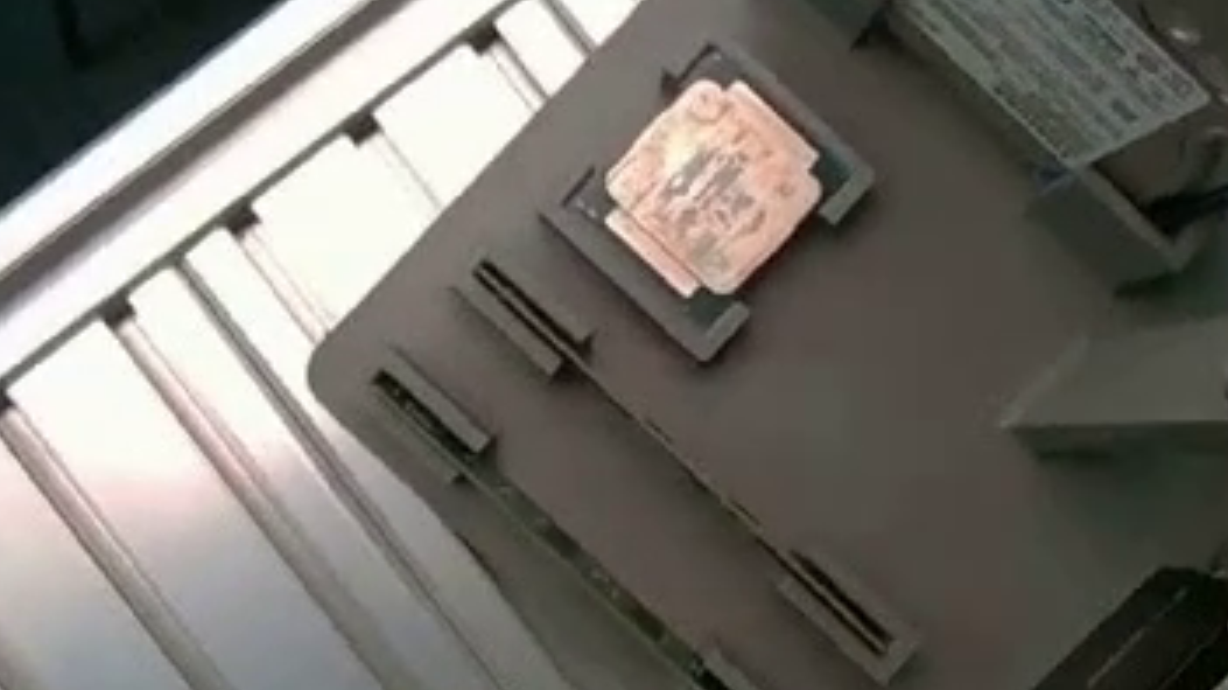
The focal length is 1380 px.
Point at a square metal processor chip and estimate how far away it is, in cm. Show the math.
Pixel: (715, 190)
Opposite edges: (643, 257), (782, 118)
Apparent size = √((782 - 643)² + (257 - 118)²) = 197 px
Real size ≈ 4.9 cm
Distance from the camera = focal length × real size / apparent size = 1380 × 4.9 / 197 = 34.3 cm
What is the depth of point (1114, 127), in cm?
29.9
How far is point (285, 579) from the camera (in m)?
0.36
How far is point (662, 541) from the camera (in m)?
0.35
